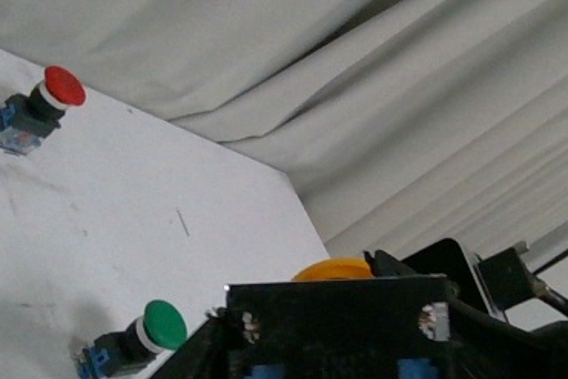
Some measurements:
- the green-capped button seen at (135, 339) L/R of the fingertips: left
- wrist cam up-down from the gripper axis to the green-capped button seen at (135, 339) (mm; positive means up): -226
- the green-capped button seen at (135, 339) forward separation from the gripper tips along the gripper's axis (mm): 230
